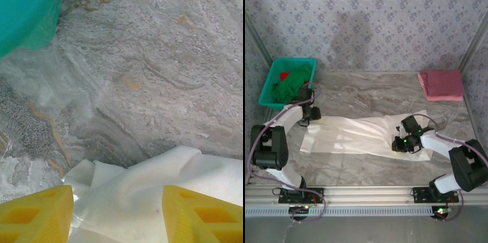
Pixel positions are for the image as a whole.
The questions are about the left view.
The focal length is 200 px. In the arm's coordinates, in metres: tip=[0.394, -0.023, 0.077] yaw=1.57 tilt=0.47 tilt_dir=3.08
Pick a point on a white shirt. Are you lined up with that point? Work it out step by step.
White shirt: at (163, 177)
Spot straight below the gripper: (116, 174)
Gap right in the picture ≈ 0.033 m
Gap up in the picture ≈ -0.003 m
Picture right, in the arm's axes = (cos(yaw), sin(yaw)) = (cos(1.57), sin(1.57)) = (0.001, 1.000)
Picture up, in the arm's axes = (-sin(yaw), cos(yaw)) = (-1.000, 0.001)
Move = gap right × picture right + gap up × picture up = 0.033 × (0.001, 1.000) + (-0.003) × (-1.000, 0.001) = (0.003, 0.033) m
Target = tip + move = (0.394, -0.023) + (0.003, 0.033) = (0.397, 0.010) m
Length of the move = √(0.003² + 0.033²) = 0.033 m
Lined up (within 0.02 m)? 0.033 ≥ 0.02, so no
